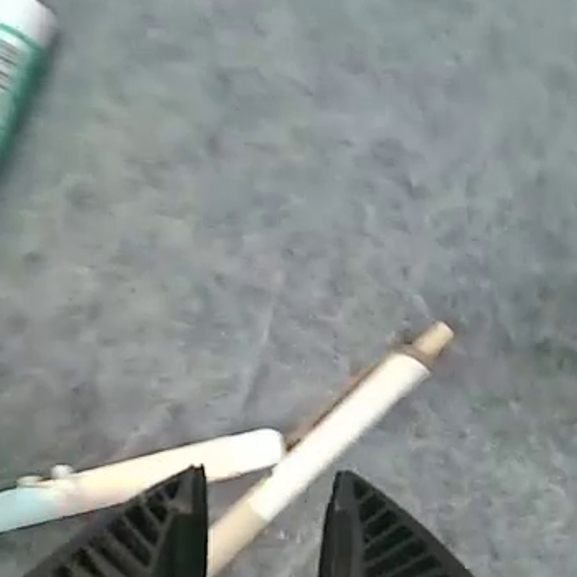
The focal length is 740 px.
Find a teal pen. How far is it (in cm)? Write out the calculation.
Position in the image: (35, 501)
Endpoints: (57, 472), (67, 514)
Apparent span = sqrt((67 - 57)**2 + (514 - 472)**2) = 43 px
Physical span ~ 1.4 cm
Distance = focal length * physical span / apparent span = 740 * 1.4 / 43 = 24.1 cm
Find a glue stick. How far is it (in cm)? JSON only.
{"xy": [10, 37], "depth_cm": 25.2}
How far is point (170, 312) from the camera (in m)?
0.239
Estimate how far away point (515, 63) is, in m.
0.230
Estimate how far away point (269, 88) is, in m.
0.242
